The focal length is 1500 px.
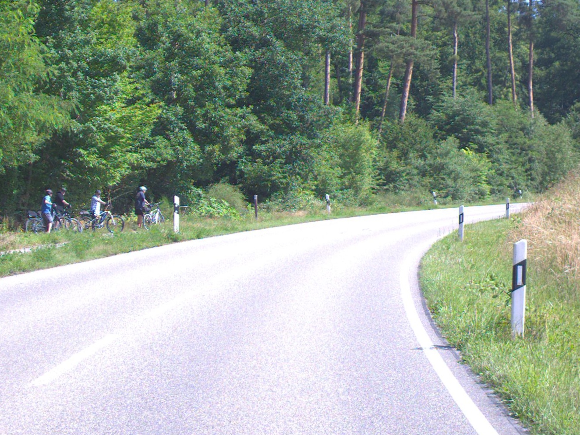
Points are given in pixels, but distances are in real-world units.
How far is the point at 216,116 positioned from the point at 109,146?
34.9 ft

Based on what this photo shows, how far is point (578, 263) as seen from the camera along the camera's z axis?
2129cm

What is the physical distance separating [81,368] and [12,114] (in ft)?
93.2

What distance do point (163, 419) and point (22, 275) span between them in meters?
14.5

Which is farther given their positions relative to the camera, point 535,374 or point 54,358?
point 54,358

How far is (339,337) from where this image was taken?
14975mm

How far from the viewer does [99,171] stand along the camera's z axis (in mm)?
59311

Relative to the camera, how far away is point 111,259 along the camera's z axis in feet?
92.8

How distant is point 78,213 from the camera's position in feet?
172

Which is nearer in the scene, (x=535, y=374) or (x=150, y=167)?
(x=535, y=374)

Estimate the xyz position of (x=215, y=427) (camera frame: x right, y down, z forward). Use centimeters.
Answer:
(-46, 129, 932)

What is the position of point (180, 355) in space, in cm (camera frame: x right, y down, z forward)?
(-96, 121, 1316)

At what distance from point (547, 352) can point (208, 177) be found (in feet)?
195

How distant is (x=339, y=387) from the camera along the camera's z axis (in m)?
11.4

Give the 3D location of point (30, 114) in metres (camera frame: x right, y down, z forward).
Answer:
(-7.05, -2.79, 40.72)

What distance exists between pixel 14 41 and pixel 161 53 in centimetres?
2541

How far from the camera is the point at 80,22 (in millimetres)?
57231

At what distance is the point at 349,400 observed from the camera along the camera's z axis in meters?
10.7

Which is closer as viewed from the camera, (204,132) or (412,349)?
(412,349)

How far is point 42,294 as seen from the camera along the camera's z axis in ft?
64.5

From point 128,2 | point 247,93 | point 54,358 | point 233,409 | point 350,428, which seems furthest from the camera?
point 247,93

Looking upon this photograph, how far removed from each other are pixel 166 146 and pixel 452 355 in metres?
52.1

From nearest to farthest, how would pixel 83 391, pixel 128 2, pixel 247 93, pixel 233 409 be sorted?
pixel 233 409 → pixel 83 391 → pixel 128 2 → pixel 247 93
